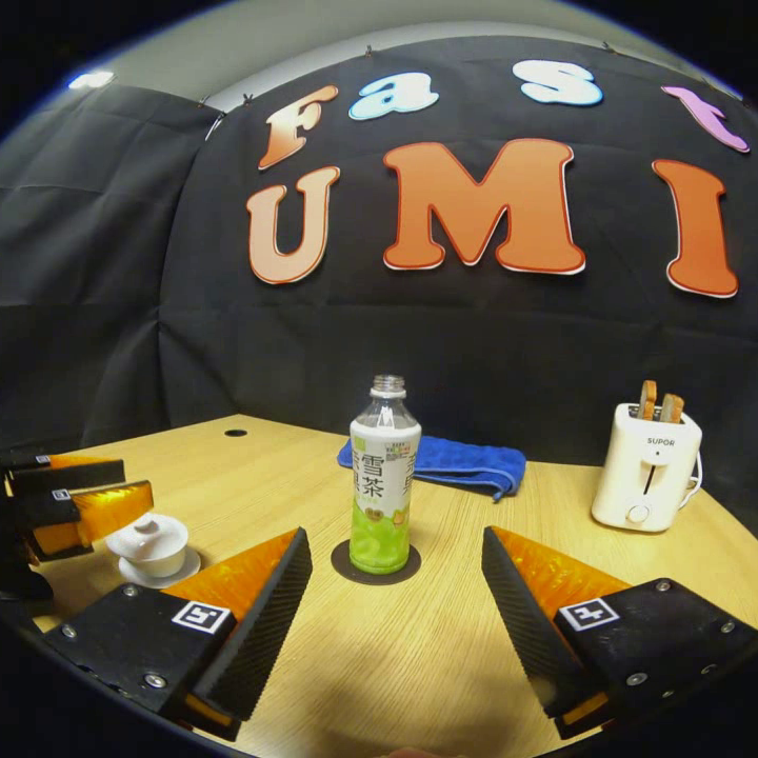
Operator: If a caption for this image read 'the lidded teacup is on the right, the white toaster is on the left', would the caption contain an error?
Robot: yes
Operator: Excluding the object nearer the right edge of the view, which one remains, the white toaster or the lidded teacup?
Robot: the lidded teacup
